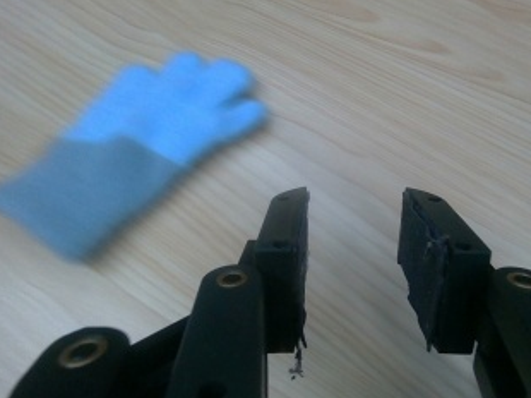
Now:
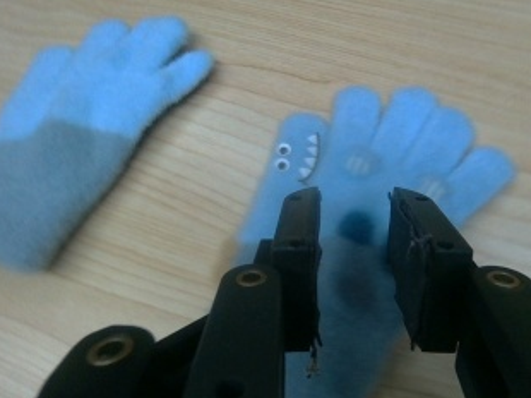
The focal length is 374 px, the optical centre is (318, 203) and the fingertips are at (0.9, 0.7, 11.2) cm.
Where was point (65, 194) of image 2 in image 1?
[115, 202]
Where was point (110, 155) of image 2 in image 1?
[160, 176]
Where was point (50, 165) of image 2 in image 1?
[110, 174]
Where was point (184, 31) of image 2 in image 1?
[248, 78]
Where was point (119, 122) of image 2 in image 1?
[174, 149]
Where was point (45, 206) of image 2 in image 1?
[97, 209]
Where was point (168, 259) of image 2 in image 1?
[185, 279]
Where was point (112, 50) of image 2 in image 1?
[184, 82]
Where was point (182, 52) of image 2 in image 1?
[242, 97]
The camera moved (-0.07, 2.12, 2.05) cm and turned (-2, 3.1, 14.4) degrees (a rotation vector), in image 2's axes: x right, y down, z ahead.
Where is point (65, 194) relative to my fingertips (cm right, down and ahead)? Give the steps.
Match in image 1: (115, 202)
Lens distortion: small
Without the rotation = (115, 202) rotated by (2, -3.1, -14.4) degrees = (93, 243)
Shift in y = 243 − 194 = 49 px
Pixels from centre = 243 − 203 = 40 px
Depth = (focal length × move down − pixels from centre × move ahead) ÷ shift = (374 × 2.12 − 40 × 2.05) ÷ 49 = (792.88 − 82) ÷ 49 = 710.88 ÷ 49 = 14.5 cm
Right of the camera = (x − centre x) × depth ÷ focal length = (65 − 318) × 14.5 ÷ 374 = -9.8 cm
Down from the camera = (y − centre y) × depth ÷ focal length = (194 − 203) × 14.5 ÷ 374 = -0.3 cm
Offset = (right, down, depth) − fingertips = (-9.8, -0.3, 14.5) − (0.9, 0.7, 11.2) = (-10.7, -1.0, 3.3) cm
Between the fingers? no
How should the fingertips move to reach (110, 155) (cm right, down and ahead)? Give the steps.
Match in image 1: (160, 176)
Lens distortion: small
Without the rotation = (160, 176) rotated by (2, -3.1, -14.4) degrees = (132, 206)
Shift in y = 206 − 155 = 51 px
Pixels from centre = 206 − 203 = 3 px
Depth = (focal length × move down − pixels from centre × move ahead) ÷ shift = (374 × 2.12 − 3 × 2.05) ÷ 51 = (792.88 − 6.15) ÷ 51 = 786.73 ÷ 51 = 15.4 cm
Right of the camera = (x − centre x) × depth ÷ focal length = (110 − 318) × 15.4 ÷ 374 = -8.6 cm
Down from the camera = (y − centre y) × depth ÷ focal length = (155 − 203) × 15.4 ÷ 374 = -2.0 cm
Offset = (right, down, depth) − fingertips = (-8.6, -2.0, 15.4) − (0.9, 0.7, 11.2) = (-9.5, -2.7, 4.2) cm
Between the fingers? no
